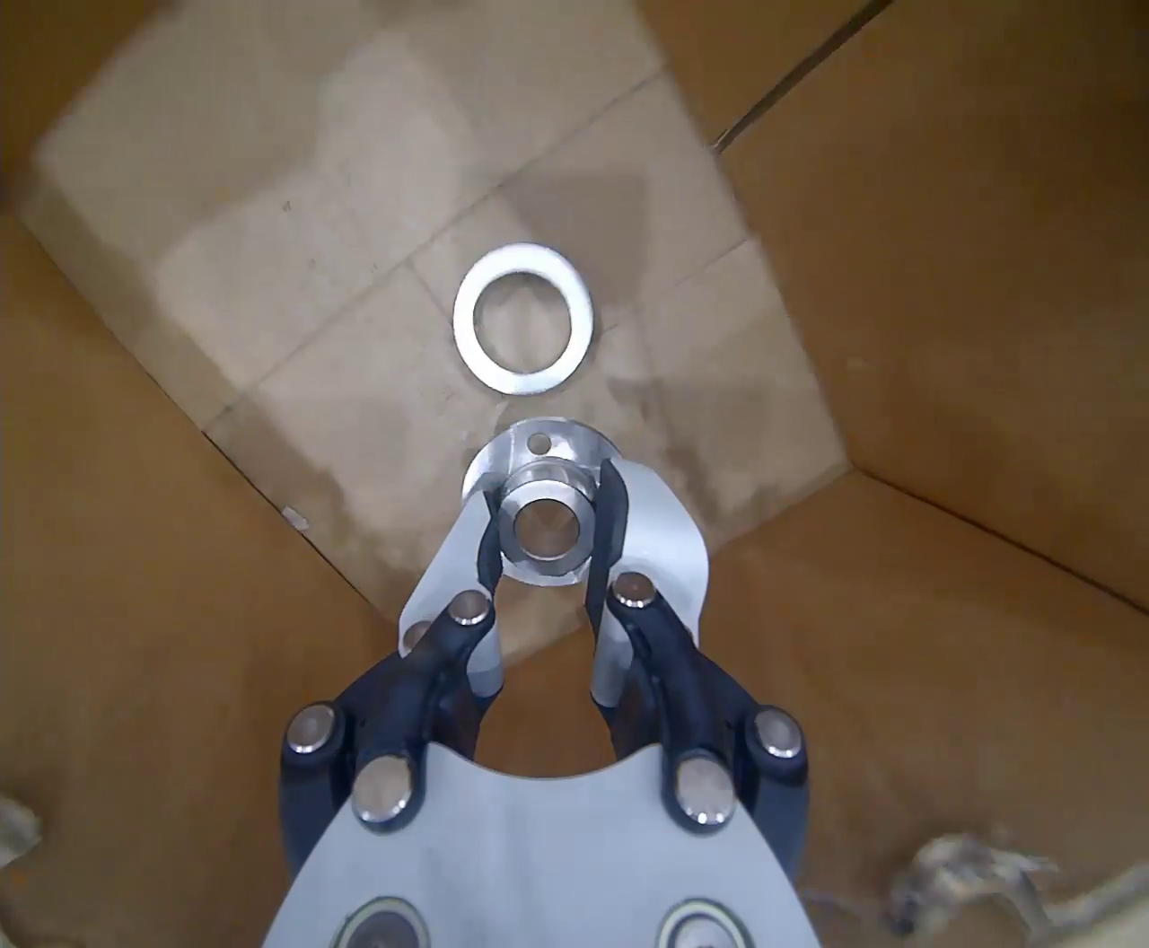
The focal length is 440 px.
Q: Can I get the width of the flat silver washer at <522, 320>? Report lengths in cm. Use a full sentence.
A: The real-world width of the flat silver washer at <522, 320> is close to 5.3 cm.
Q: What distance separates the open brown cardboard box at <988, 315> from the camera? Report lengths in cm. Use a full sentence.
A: Along the camera's viewing axis, the open brown cardboard box at <988, 315> is 9.0 cm out.
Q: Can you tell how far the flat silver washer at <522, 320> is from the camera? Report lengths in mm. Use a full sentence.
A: Along the camera's viewing axis, the flat silver washer at <522, 320> is 170 mm out.
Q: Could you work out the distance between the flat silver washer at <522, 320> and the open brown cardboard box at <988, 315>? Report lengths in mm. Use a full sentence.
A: The straight-line distance between the flat silver washer at <522, 320> and the open brown cardboard box at <988, 315> is 139 mm.
